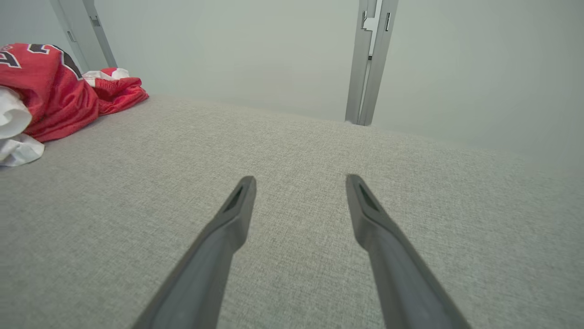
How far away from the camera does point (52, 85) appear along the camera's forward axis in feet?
0.927

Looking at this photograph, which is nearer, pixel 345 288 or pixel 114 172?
pixel 345 288

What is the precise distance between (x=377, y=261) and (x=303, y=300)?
76mm

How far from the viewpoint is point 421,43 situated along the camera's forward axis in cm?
47.5

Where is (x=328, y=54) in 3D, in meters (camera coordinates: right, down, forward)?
(0.092, -0.273, 0.562)

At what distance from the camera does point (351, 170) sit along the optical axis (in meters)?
0.226

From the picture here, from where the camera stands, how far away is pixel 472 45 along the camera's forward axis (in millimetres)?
440

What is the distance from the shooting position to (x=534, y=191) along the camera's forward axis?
0.670 feet

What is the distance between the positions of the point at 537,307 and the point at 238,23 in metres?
0.735

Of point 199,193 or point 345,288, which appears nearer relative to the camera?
point 345,288

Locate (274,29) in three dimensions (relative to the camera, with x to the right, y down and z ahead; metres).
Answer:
(-0.044, -0.349, 0.582)

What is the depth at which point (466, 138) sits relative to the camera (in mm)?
533

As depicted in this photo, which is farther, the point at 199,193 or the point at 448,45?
the point at 448,45

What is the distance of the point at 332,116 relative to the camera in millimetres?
647

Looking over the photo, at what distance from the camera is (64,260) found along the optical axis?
0.497 feet

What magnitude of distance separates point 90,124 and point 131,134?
0.099m

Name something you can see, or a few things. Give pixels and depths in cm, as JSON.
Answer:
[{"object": "pale wall", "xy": [227, 45], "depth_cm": 65.9}]

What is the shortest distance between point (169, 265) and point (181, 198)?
0.063 metres
